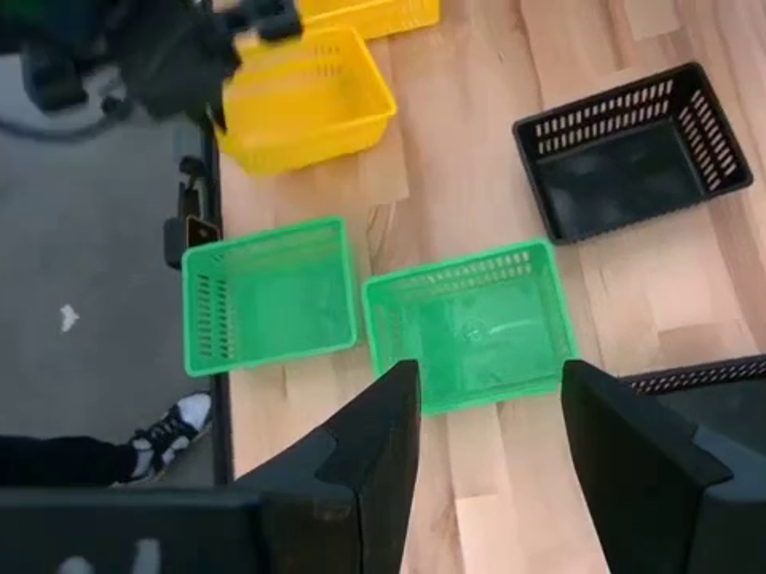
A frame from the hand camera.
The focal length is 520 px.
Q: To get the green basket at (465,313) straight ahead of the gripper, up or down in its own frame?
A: down
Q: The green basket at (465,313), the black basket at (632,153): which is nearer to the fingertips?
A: green basket
